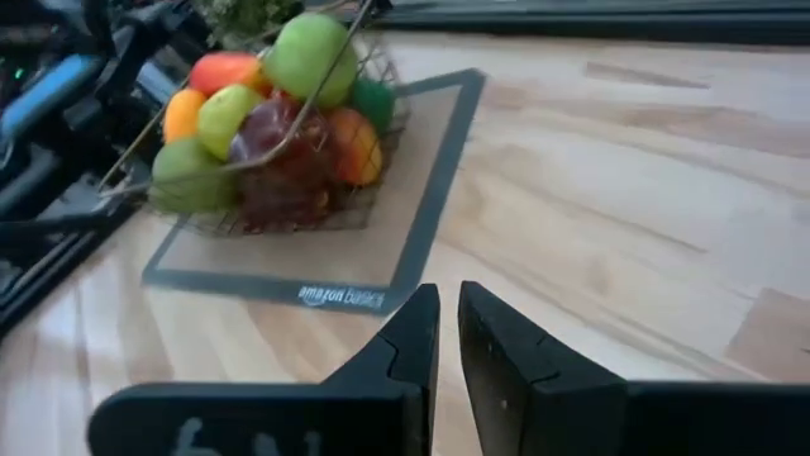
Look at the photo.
Operator: In the real world, how long is the orange-yellow fruit near [352, 132]? Use centimeters. Round it. Return JSON.
Robot: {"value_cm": 7}
Operator: What distance is the orange-yellow fruit near [352, 132] from the camera at? Use centimeters. Round it. Return JSON.
Robot: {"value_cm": 36}
